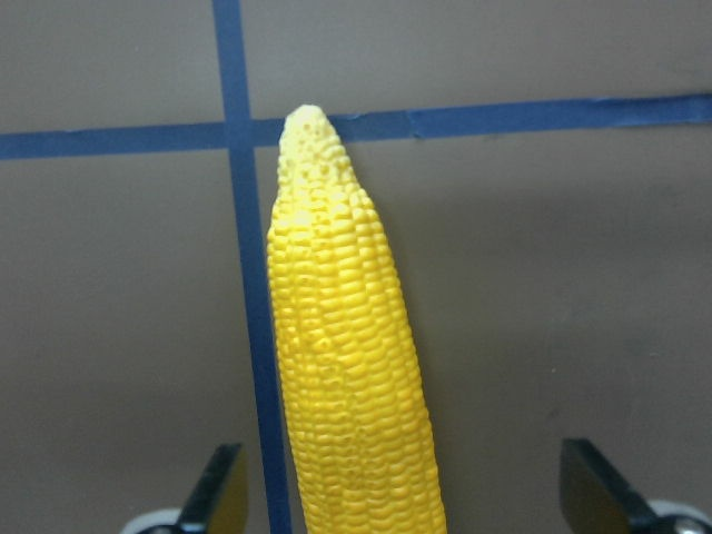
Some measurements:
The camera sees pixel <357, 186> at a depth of 0.170 metres.
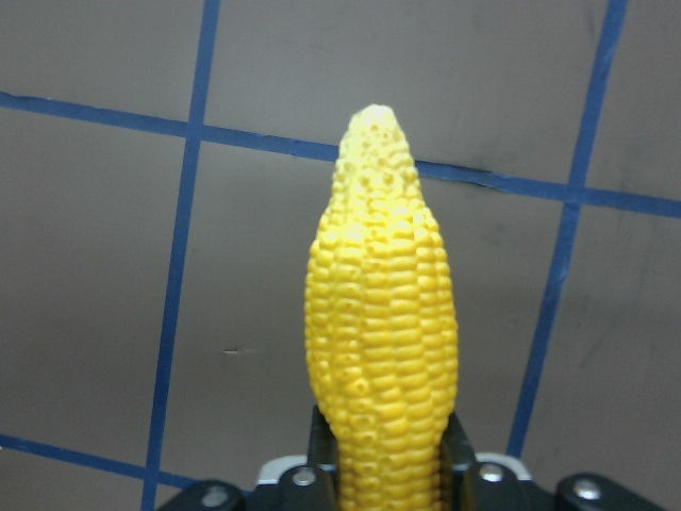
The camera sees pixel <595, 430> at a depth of 0.356 metres.
